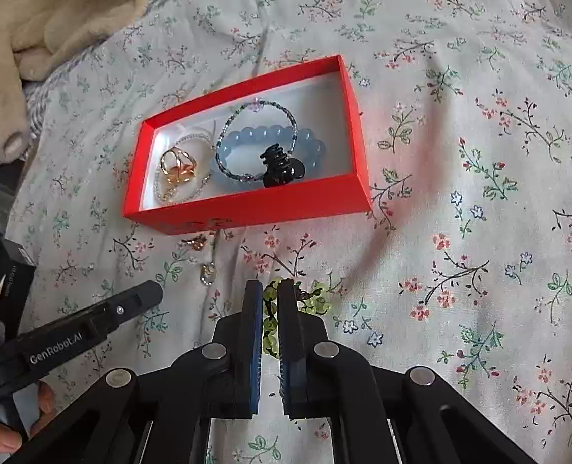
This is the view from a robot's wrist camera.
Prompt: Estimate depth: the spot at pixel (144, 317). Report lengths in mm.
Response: 246 mm

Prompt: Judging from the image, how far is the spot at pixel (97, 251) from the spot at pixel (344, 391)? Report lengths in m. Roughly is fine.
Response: 0.31 m

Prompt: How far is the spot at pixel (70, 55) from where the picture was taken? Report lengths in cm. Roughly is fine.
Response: 50 cm

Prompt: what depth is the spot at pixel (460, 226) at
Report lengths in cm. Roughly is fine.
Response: 18 cm

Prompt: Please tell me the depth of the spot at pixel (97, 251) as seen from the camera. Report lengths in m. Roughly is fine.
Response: 0.29 m

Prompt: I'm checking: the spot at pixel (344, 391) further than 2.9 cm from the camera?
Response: yes

